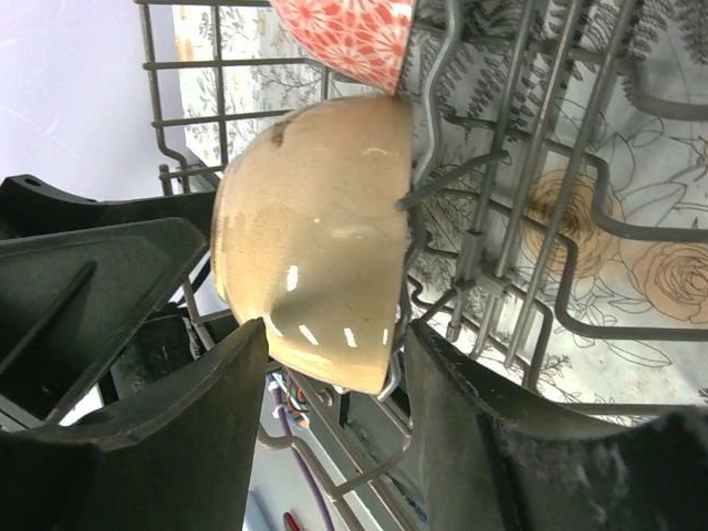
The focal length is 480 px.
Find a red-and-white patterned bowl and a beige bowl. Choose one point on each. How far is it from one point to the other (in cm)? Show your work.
Red-and-white patterned bowl: at (354, 32), depth ≈ 11.9 cm
Beige bowl: at (308, 221), depth ≈ 14.3 cm
Difference across the image ≈ 4.7 cm
Depth difference = 14.3 - 11.9 = 2.4 cm
Total distance = √(difference across the image² + depth difference²) = √(4.7² + 2.4²) = 5.3 cm
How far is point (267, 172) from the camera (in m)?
0.152
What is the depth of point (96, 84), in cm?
52.5
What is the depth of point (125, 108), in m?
0.553
